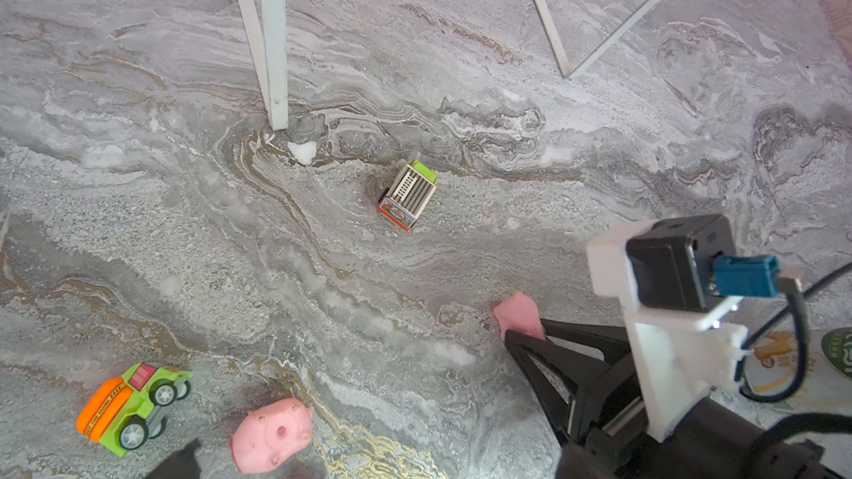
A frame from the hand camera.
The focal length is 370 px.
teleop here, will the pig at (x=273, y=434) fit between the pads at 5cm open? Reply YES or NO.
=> YES
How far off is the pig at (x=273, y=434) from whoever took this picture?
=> 208mm.
